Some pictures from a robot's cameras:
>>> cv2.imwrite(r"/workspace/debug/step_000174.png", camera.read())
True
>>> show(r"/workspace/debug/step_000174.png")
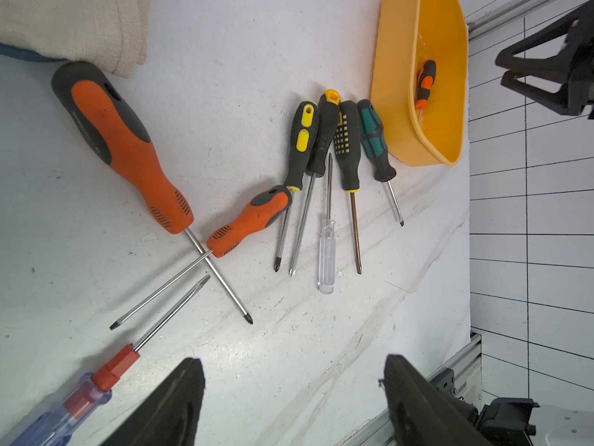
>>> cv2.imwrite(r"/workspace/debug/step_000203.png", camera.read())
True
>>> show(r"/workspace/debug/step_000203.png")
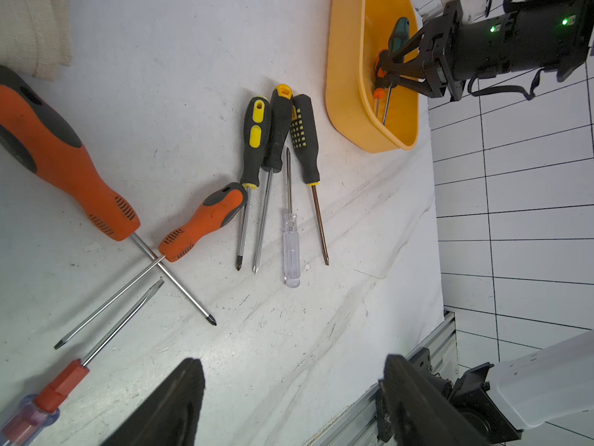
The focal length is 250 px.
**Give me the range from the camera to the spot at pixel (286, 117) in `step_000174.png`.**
About 249 mm.

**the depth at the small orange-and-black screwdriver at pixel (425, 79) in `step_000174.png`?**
About 406 mm from the camera.

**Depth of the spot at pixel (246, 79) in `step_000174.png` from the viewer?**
Looks like 219 mm.

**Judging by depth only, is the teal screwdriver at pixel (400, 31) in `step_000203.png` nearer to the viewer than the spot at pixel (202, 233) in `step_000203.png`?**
no

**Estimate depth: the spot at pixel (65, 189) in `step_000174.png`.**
The camera is 138 mm from the spot at pixel (65, 189) in `step_000174.png`.

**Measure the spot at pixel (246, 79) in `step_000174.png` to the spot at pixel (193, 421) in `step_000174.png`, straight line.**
It's about 227 mm.

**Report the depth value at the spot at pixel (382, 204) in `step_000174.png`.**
Roughly 370 mm.

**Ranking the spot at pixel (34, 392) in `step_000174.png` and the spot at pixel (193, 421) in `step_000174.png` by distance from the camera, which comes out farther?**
That's the spot at pixel (34, 392) in `step_000174.png`.

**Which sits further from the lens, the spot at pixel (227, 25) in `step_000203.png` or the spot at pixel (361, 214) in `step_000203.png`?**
The spot at pixel (361, 214) in `step_000203.png`, I'd say.

